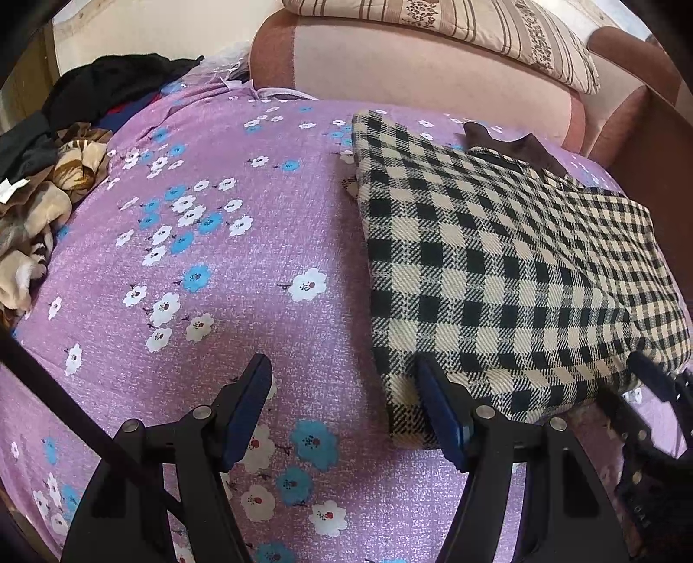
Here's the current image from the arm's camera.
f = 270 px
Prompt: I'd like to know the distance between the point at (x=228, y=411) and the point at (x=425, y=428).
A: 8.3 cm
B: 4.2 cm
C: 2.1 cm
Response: A

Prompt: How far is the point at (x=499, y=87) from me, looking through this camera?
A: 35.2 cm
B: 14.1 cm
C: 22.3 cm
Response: A

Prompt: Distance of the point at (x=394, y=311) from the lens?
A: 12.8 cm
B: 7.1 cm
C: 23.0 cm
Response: A

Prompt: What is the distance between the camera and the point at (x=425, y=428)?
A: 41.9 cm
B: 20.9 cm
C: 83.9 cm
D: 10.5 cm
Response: D

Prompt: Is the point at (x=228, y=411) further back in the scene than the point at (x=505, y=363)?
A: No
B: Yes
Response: A

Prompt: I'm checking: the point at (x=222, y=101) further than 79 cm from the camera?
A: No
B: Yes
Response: A

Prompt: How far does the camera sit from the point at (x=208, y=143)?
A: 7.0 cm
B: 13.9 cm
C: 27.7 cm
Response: C

